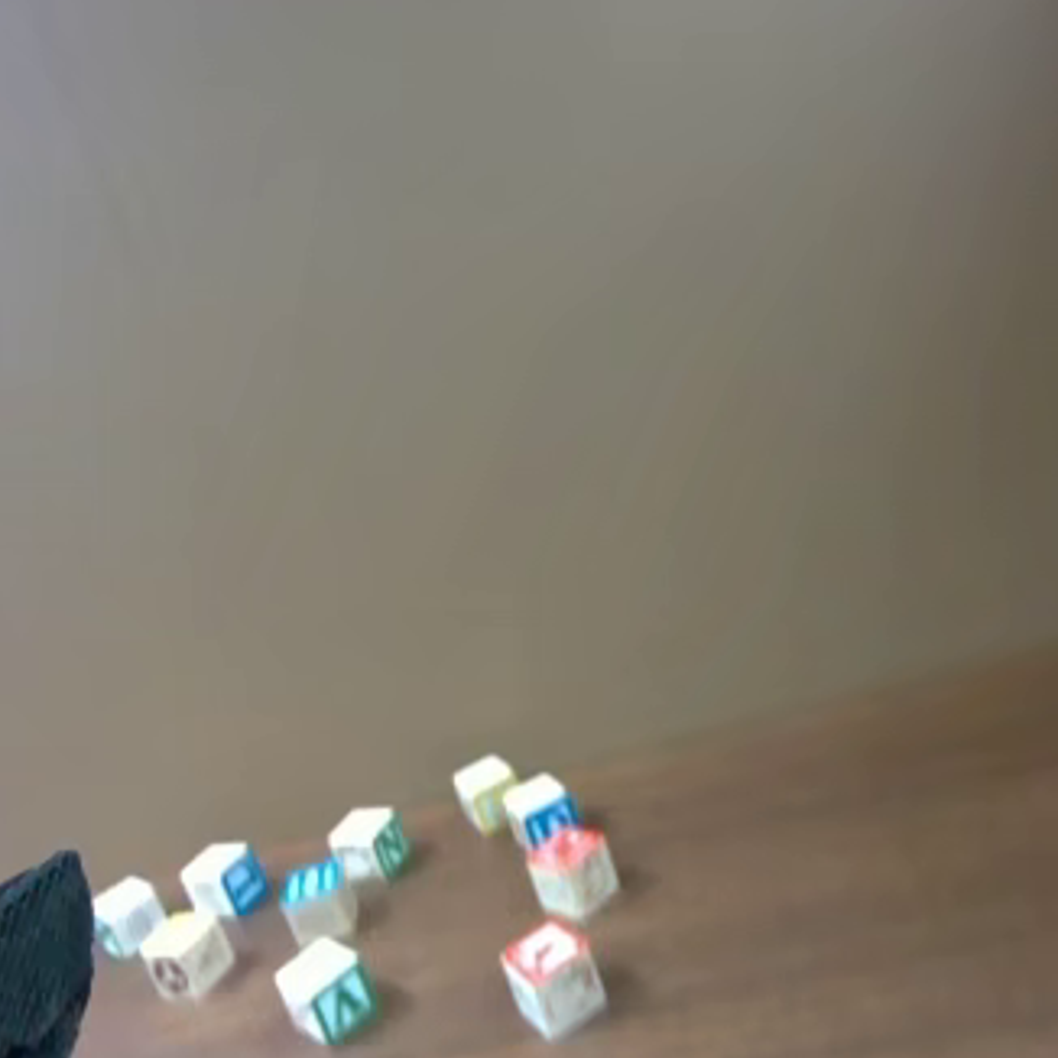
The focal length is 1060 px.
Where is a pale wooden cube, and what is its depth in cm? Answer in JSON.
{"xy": [550, 965], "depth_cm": 44.0}
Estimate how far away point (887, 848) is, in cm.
49.9
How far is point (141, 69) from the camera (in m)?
0.551
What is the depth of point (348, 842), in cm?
59.3
